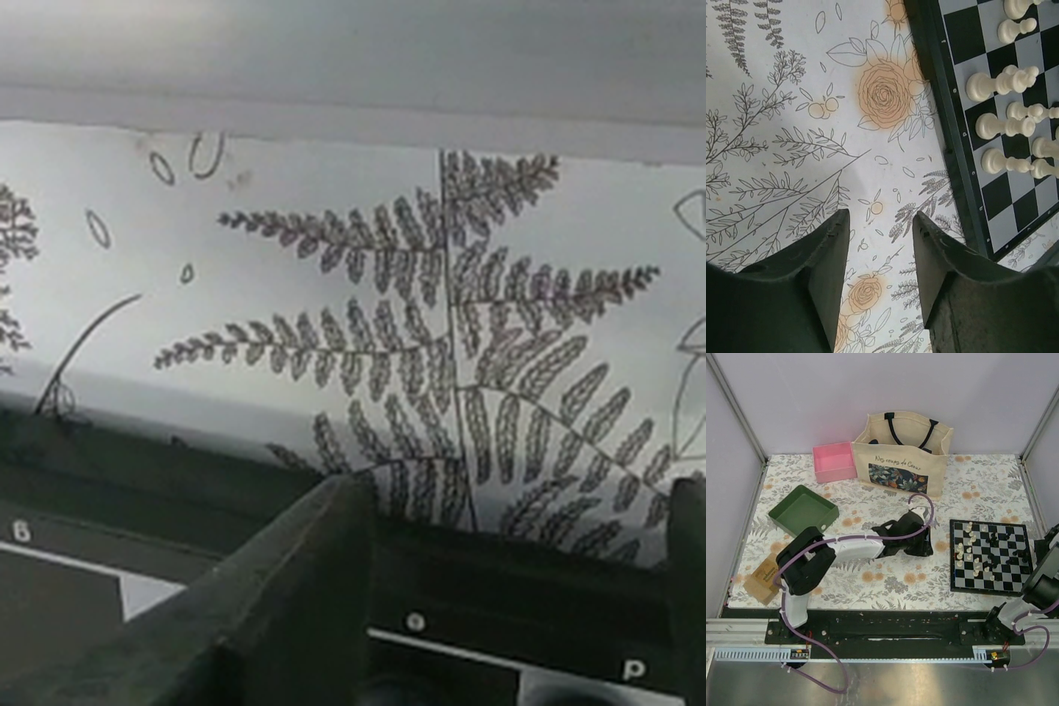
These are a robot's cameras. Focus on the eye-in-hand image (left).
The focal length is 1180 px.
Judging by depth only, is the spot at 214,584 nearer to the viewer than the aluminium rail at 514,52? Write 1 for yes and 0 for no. 1
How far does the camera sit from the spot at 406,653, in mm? 172 millimeters
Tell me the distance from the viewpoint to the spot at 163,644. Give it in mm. 97 millimeters
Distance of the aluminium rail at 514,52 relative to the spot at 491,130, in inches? 0.4 inches
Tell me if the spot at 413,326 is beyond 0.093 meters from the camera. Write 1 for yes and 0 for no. 1
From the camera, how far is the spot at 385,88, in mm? 157 millimeters
